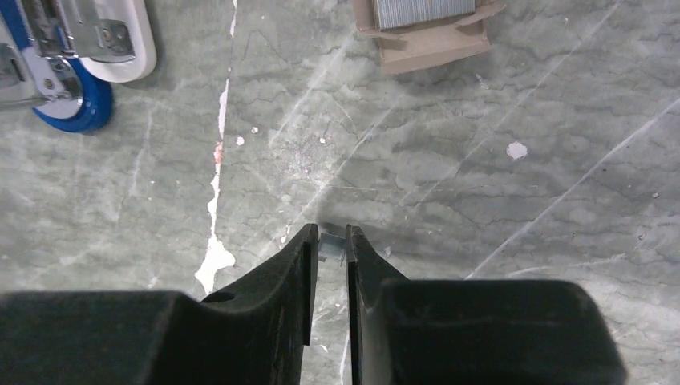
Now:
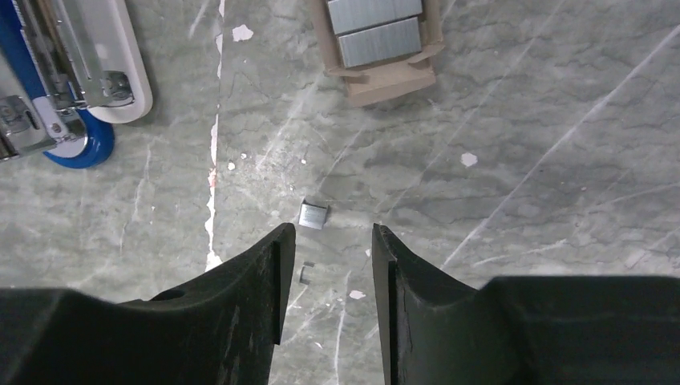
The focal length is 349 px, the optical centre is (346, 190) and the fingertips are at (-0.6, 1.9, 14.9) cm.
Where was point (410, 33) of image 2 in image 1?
out of view
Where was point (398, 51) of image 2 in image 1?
[446, 12]
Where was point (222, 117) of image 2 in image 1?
[233, 83]
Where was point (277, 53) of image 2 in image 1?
[301, 9]
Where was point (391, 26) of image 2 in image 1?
out of view
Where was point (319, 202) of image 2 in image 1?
[337, 189]
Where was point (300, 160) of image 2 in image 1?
[318, 139]
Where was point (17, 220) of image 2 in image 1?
[9, 185]
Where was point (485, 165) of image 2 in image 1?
[536, 159]
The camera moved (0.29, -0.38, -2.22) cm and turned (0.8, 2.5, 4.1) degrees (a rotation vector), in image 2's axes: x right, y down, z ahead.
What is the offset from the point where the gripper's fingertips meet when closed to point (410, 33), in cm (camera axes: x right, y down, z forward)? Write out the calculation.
In image 1: out of view, so can't triangulate
Estimated depth ≈ 13.3 cm
Right of the camera = (x - centre x) * depth / focal length = (410 - 346) * 13.3 / 349 = 2.4 cm
Down from the camera = (y - centre y) * depth / focal length = (33 - 190) * 13.3 / 349 = -6.0 cm
From the fingertips = (right, down, depth) - fingertips = (2.4, -6.0, 13.3) - (-0.6, 1.9, 14.9) = (3.0, -7.9, -1.6) cm
Is that point where the fingertips would close? no
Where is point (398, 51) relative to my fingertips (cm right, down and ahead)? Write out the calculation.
In image 1: (446, 12)
Lens distortion: small
Corrected for the turn = (446, 12) rotated by (-0.8, -2.5, -4.1) degrees = (417, 14)
Disparity in y = 14 - 51 = -37 px
Pixels from centre = 14 - 190 = -176 px
Depth = (focal length * move down - pixels from centre * move ahead) / disparity = (349 * (-0.38) - (-176) * (-2.22)) / (-37) = (-132.62 - 390.72) / (-37) = -523.34 / (-37) = 14.1 cm
Right of the camera = (x - centre x) * depth / focal length = (398 - 346) * 14.1 / 349 = 2.1 cm
Down from the camera = (y - centre y) * depth / focal length = (51 - 190) * 14.1 / 349 = -5.6 cm
From the fingertips = (right, down, depth) - fingertips = (2.1, -5.6, 14.1) - (-0.6, 1.9, 14.9) = (2.7, -7.5, -0.8) cm
Is that point where the fingertips would close? no
